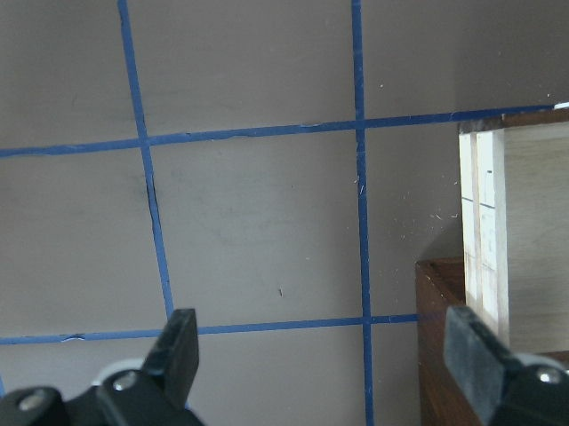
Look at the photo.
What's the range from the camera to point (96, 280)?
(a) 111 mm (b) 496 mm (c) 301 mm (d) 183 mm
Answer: b
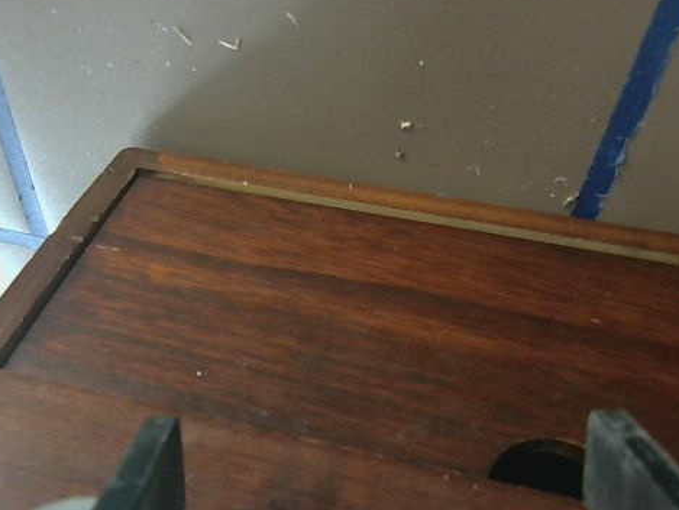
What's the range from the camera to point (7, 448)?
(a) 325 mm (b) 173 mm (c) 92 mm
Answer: b
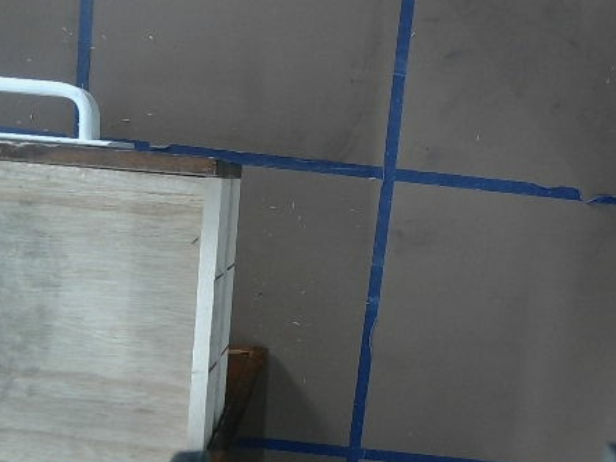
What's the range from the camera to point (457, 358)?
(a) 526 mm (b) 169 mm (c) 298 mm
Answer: a
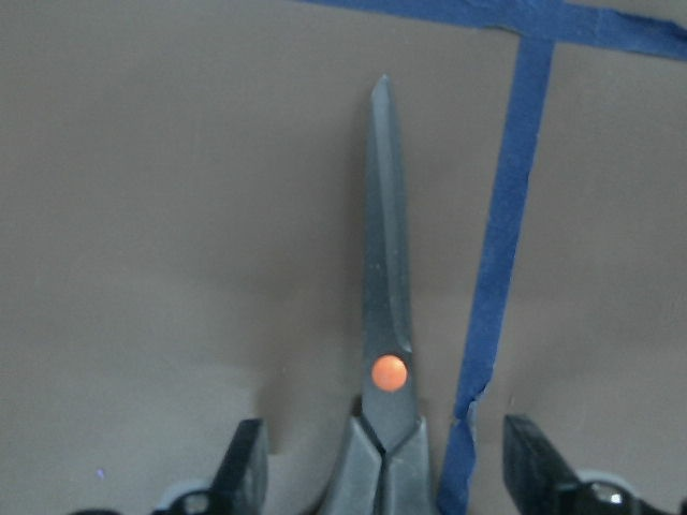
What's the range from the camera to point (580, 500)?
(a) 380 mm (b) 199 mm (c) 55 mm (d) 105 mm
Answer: d
